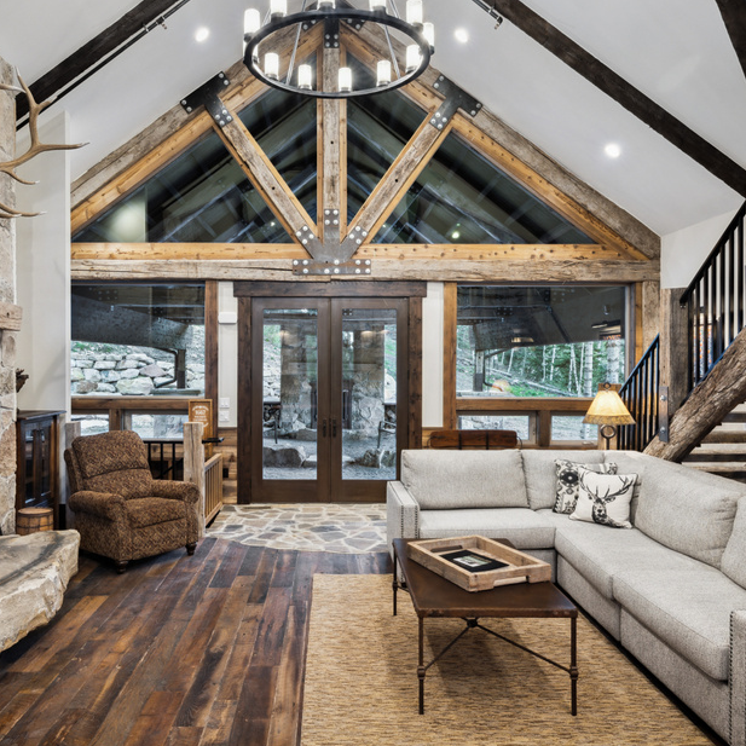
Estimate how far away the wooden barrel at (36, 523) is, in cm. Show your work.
Opposite edges: (15, 521), (53, 521)
Actual size: about 25.2 cm
Size in pixels = 53 - 15 = 38 px
Focal length: about 620 px
Depth = focal length * actual size / size in pixels = 620 * 25.2 / 38 = 411.2 cm
